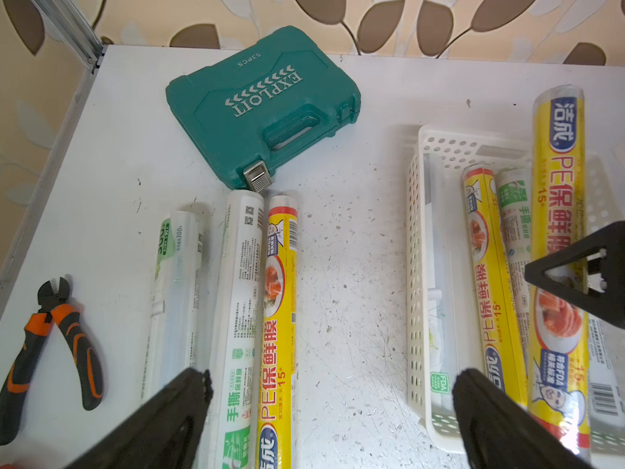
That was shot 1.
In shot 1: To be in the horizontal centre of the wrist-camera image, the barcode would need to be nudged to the left.
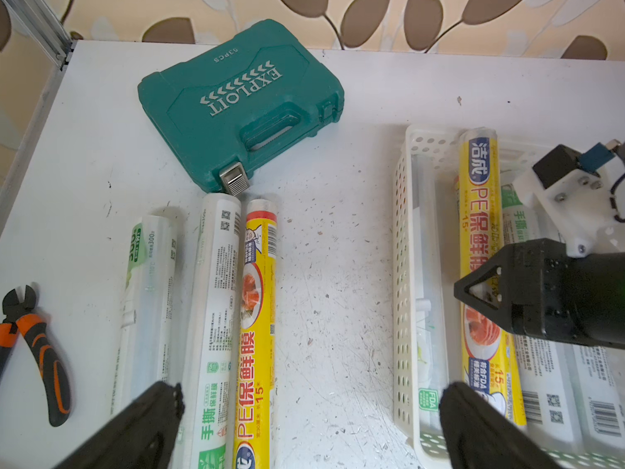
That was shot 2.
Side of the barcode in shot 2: right.
